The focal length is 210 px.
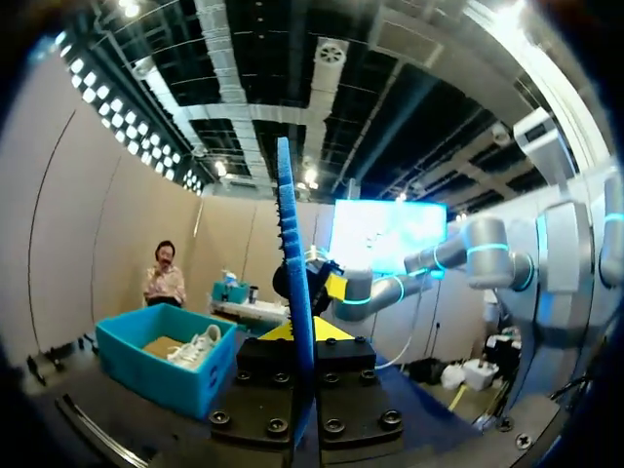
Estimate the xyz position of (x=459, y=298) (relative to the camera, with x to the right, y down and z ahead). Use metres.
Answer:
(1.888, 0.754, 2.021)

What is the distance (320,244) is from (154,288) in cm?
181.2

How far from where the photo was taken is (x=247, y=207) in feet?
8.416

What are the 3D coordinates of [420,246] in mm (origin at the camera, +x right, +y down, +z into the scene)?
(903, 58, 1514)

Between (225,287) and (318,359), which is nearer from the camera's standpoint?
(318,359)

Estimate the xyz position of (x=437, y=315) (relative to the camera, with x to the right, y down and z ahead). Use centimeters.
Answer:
(153.2, 92.0, 202.0)

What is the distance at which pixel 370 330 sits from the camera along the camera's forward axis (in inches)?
80.76

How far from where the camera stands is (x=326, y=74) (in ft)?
9.588

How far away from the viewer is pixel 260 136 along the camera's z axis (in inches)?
205.79

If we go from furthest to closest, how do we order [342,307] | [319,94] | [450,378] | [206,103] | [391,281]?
[206,103], [319,94], [450,378], [391,281], [342,307]

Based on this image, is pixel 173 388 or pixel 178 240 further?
pixel 178 240

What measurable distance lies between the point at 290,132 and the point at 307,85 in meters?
1.696

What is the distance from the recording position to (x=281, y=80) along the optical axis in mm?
3346

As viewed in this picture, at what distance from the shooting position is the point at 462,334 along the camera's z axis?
1916mm

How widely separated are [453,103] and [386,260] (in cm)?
383.1

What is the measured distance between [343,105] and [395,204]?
11.405ft

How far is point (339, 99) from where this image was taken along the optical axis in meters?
3.723

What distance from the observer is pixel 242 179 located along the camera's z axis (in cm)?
679.6

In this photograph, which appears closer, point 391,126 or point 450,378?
point 450,378

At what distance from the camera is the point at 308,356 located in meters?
0.074

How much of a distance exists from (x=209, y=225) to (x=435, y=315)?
10.214 ft

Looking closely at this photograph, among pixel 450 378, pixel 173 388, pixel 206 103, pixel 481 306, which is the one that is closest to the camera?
pixel 173 388

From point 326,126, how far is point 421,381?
5354mm
